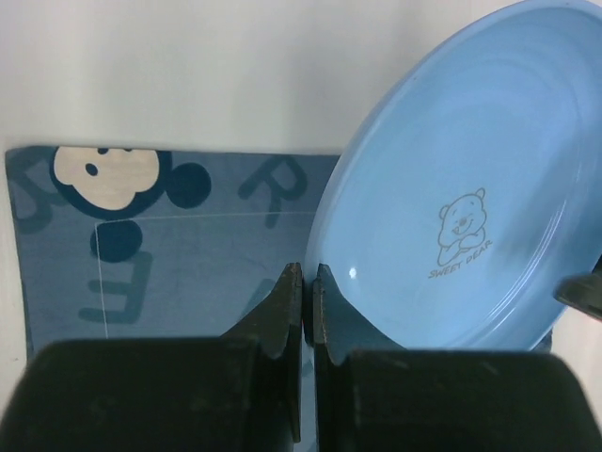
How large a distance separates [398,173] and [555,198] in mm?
120

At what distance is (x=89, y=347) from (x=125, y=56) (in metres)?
0.276

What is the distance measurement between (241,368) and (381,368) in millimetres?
13

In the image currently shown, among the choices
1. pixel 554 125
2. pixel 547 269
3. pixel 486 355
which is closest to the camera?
pixel 486 355

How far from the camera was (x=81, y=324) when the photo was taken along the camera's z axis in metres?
0.267

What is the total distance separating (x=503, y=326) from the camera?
22.9cm

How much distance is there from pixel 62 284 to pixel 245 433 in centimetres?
27.8

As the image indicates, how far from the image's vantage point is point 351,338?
3.05 inches

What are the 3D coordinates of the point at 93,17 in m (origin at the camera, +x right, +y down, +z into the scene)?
(-0.142, -0.140, 0.243)

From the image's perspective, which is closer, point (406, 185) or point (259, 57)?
point (406, 185)

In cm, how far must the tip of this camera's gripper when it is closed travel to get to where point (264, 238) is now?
16.7

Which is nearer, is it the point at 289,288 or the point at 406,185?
the point at 289,288

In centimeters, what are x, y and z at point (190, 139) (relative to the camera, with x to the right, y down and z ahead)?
(-8.8, -6.6, 27.9)

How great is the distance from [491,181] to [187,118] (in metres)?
0.212

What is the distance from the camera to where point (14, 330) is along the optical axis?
0.825ft

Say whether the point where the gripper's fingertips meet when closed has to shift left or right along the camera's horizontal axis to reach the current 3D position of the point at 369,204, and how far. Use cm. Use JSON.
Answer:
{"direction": "right", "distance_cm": 2.6}

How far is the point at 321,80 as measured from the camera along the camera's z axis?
12.33 inches

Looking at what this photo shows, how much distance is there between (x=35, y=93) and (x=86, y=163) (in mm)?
52

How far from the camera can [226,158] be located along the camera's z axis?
29.0 cm

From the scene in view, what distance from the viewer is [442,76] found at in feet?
0.457

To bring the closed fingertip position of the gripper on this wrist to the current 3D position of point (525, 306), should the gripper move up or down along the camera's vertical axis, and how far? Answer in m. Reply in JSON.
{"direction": "down", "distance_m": 0.031}

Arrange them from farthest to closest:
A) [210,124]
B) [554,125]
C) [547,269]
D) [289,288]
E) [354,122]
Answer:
[354,122], [210,124], [547,269], [554,125], [289,288]

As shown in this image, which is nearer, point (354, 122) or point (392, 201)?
point (392, 201)

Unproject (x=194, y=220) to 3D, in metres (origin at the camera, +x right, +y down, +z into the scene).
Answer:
(-0.087, -0.005, 0.287)

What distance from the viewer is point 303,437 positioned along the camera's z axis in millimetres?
359

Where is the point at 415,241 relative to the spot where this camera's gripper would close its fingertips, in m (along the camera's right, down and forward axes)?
(0.052, -0.012, 0.030)

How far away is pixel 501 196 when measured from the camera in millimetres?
193
